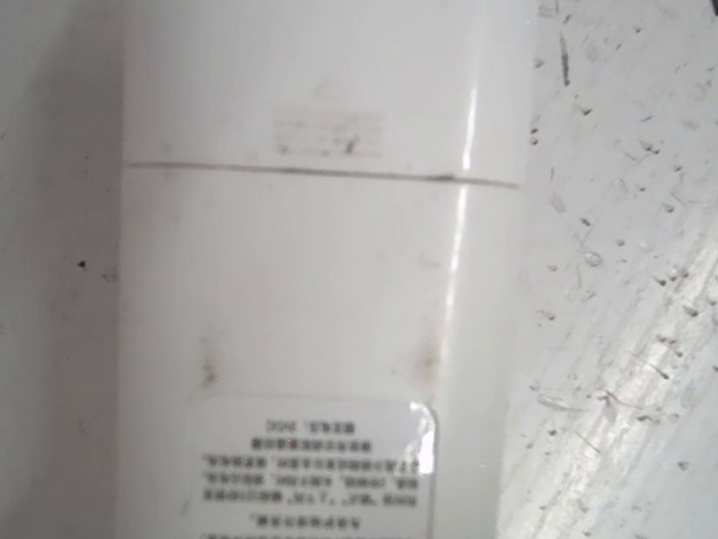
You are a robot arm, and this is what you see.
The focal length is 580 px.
Find the depth of the spot at [640, 440]. Measure in cm. about 14.6 cm
Could you work out the distance between the spot at [352, 132] and the spot at [449, 374] (cm)? about 3.1 cm
Between the spot at [530, 398] and the spot at [437, 514], what's closest to the camera? the spot at [437, 514]
Find the depth of the spot at [449, 374]. Measure in cm. about 7.7 cm
depth from camera for the spot at [644, 257]
Measure in cm. about 14.9 cm
